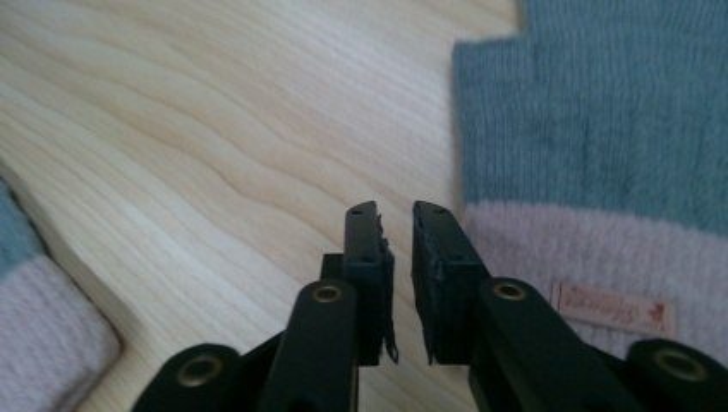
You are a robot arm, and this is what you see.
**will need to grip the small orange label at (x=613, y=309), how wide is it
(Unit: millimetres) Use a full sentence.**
To fit around the small orange label at (x=613, y=309), the fingers should spread 12 millimetres.

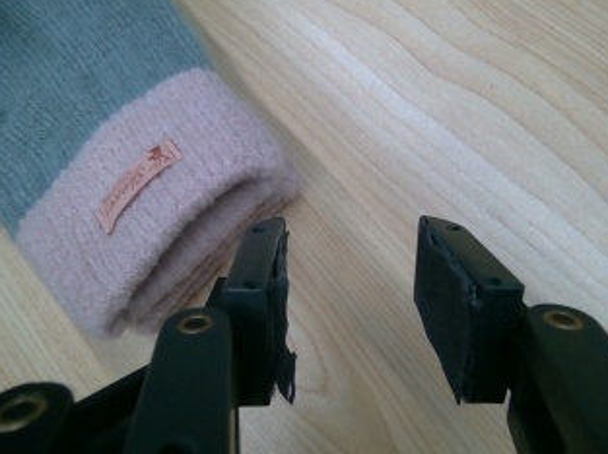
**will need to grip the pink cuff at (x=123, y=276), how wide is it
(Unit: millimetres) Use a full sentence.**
To fit around the pink cuff at (x=123, y=276), the fingers should spread 78 millimetres.

